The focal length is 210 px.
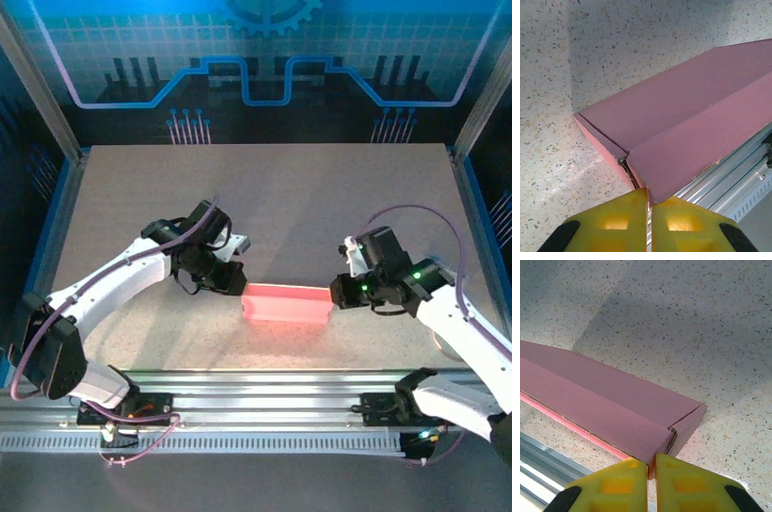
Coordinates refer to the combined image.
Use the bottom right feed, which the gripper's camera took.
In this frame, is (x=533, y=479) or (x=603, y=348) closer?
(x=603, y=348)

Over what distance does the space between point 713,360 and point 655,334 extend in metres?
0.074

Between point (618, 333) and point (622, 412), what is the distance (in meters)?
0.175

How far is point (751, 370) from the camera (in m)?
0.202

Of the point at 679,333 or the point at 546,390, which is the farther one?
the point at 679,333

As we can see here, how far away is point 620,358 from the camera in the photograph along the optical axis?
259 mm

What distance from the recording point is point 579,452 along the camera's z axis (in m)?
0.287

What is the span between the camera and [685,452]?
0.751 feet

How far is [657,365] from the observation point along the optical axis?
24.1 centimetres

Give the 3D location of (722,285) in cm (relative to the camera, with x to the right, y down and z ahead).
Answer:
(7.9, -10.5, 21.2)

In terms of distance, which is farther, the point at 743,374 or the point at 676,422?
the point at 743,374

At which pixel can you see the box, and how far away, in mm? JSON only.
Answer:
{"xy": [586, 396], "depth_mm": 114}

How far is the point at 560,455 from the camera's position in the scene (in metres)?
0.305

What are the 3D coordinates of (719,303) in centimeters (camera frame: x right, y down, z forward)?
(7.7, -8.6, 21.3)

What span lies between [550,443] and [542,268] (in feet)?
0.866

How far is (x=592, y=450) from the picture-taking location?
0.279 metres

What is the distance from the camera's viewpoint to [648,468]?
86mm

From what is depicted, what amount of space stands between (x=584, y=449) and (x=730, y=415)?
7.74 inches
